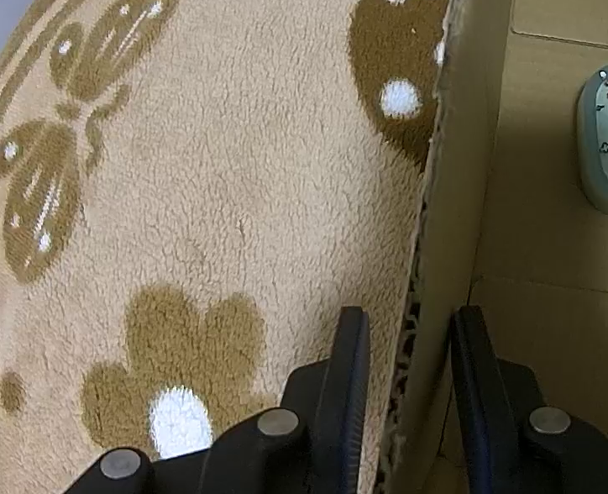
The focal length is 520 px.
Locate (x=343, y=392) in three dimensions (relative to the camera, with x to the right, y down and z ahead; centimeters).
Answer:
(0.6, 2.6, 9.1)

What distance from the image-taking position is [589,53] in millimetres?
171

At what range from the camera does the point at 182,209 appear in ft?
0.750

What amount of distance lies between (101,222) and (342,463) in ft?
0.682

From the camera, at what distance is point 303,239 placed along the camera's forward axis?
0.202m

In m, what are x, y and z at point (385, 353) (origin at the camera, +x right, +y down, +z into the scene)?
(0.028, 0.038, 0.181)

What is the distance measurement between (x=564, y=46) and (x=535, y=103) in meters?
0.029

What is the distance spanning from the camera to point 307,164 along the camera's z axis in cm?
20.8

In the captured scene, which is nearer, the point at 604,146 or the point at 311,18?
the point at 604,146

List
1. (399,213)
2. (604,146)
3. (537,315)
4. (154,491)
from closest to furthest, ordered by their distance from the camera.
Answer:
(154,491) → (604,146) → (537,315) → (399,213)

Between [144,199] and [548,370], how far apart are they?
188 mm

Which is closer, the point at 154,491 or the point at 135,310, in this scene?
the point at 154,491

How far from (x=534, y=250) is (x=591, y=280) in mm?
23

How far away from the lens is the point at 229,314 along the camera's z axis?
0.209 metres

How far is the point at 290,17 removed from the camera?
22.9 cm

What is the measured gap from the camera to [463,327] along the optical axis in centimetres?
10.8

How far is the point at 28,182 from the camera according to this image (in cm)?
28.5
